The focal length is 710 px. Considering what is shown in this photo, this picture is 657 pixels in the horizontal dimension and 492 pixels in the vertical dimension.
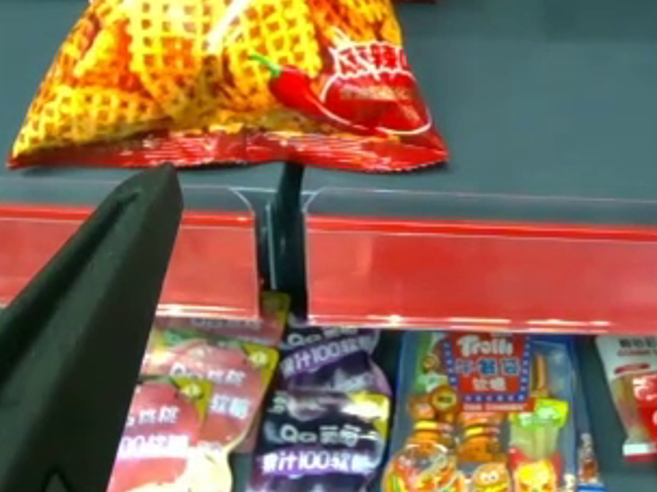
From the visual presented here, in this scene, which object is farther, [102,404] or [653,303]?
[653,303]

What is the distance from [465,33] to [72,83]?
0.589 feet

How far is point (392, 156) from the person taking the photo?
9.60 inches

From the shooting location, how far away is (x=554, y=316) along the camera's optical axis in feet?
0.797

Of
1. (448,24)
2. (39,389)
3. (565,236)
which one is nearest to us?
(39,389)

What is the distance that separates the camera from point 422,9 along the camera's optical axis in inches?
13.68

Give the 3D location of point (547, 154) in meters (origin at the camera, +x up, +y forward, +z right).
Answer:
(0.035, 0.265, 0.084)

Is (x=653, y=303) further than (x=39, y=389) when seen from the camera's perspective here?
Yes

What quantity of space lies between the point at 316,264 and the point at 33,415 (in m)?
0.168

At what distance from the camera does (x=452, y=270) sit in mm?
239

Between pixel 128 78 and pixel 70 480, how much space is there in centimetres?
17.7

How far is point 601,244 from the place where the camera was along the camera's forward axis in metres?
0.229

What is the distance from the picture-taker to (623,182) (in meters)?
0.253

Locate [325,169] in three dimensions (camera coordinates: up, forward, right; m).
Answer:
(0.027, 0.249, -0.001)

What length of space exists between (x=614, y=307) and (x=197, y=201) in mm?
150

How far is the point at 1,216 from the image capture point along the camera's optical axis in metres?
0.264

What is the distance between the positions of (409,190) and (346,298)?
0.043 meters

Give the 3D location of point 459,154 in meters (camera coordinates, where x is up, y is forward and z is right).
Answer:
(0.035, 0.263, 0.049)

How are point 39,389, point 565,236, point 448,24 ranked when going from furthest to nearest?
point 448,24 → point 565,236 → point 39,389

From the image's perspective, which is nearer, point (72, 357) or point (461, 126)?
point (72, 357)

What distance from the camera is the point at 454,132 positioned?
27.5 centimetres

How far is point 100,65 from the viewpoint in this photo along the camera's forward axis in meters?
0.235

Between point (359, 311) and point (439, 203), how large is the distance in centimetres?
4.7
